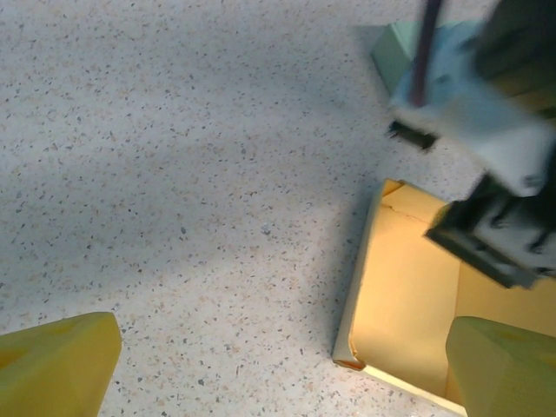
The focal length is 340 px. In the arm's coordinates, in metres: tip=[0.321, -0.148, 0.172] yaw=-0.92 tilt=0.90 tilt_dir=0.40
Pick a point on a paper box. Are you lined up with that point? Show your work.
Paper box: pixel (410, 288)
Going straight down, the gripper lands at: (216, 340)
Error right in the image ~ 0.161 m
Error up in the image ~ 0.042 m
Image right, in the arm's axes = (cos(yaw), sin(yaw)) = (cos(-0.92), sin(-0.92)) = (0.606, -0.796)
Image up, in the arm's axes = (-sin(yaw), cos(yaw)) = (0.796, 0.606)
Move = error right * image right + error up * image up = 0.161 * (0.606, -0.796) + 0.042 * (0.796, 0.606) = (0.131, -0.103) m
Goal = tip + move = (0.321, -0.148) + (0.131, -0.103) = (0.452, -0.251) m
Distance to move = sqrt(0.131**2 + (-0.103)**2) = 0.167 m
Lined up (within 0.02 m)? 0.167 >= 0.02, so no
